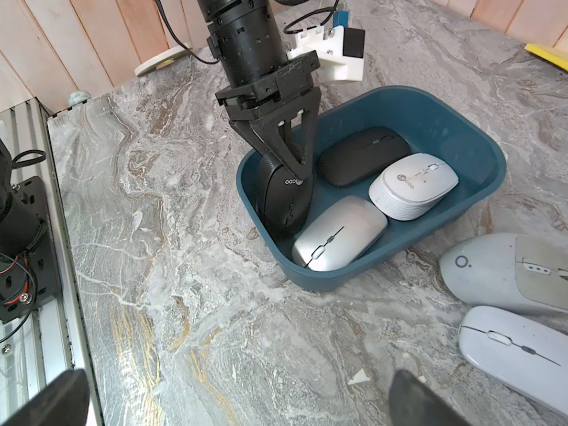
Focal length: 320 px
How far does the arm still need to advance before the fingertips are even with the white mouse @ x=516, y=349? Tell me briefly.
12.1 cm ahead.
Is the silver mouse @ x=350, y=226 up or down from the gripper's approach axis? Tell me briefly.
It's down.
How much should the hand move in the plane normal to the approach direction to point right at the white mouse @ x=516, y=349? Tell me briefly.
Move the gripper 22.2 cm right and 12.6 cm down.
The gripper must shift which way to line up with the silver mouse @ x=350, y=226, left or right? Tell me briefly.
Going by the photo, right.
